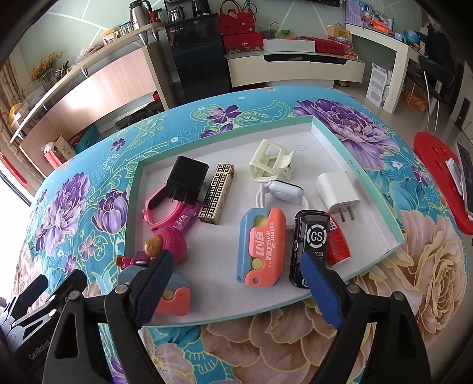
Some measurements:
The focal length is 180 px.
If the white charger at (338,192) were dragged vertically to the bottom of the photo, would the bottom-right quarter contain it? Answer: Yes
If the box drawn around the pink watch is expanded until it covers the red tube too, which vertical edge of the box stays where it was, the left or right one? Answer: Left
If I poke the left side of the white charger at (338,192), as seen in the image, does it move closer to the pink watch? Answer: No
